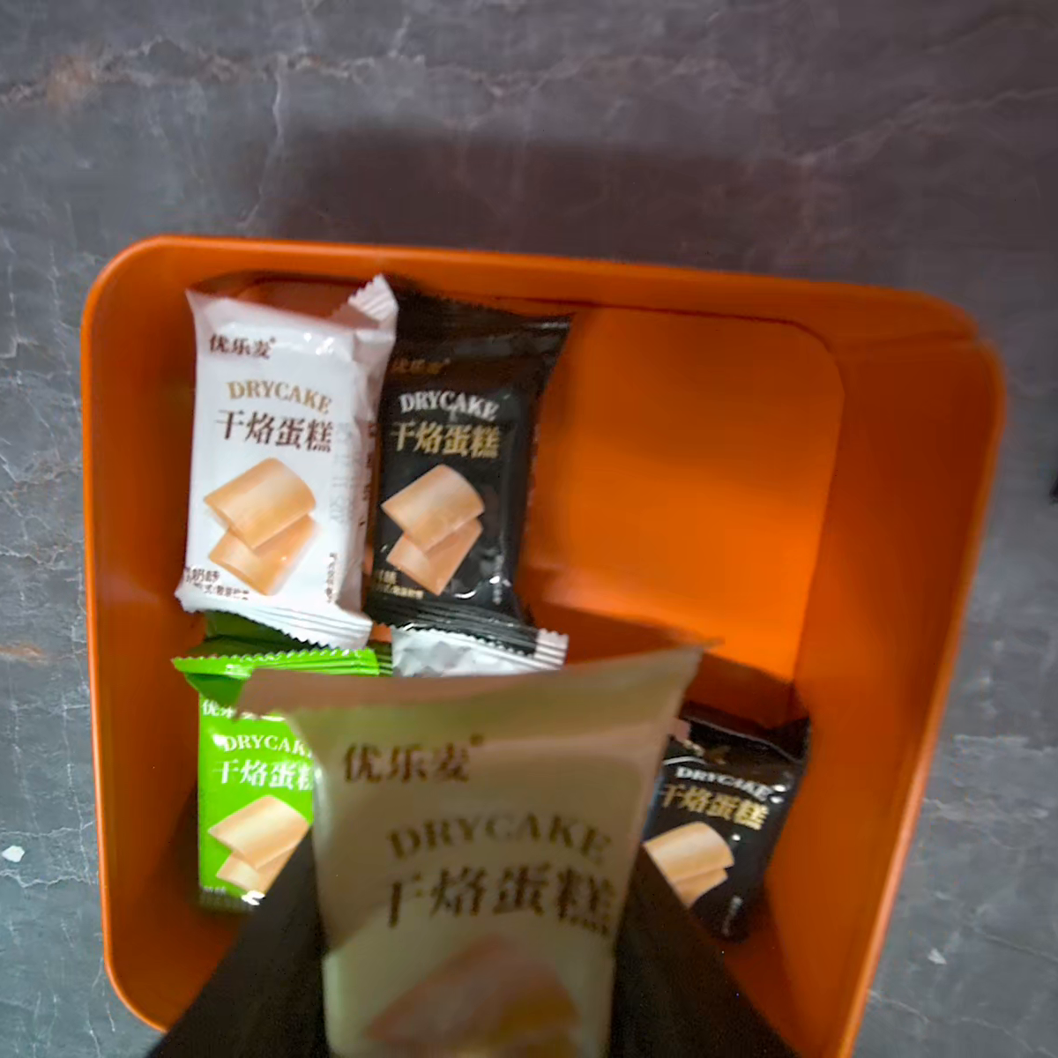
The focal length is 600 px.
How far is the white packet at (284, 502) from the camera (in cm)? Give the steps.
Real size ≈ 7.9 cm
Opposite edges: (280, 629), (291, 311)
Size in the image = √((291 - 280)² + (629 - 311)²) = 318 px
Distance from the camera = focal length · real size / size in the image = 600 · 7.9 / 318 = 14.9 cm
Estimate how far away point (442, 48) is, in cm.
16.4
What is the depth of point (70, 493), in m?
0.197
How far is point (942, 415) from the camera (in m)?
0.126
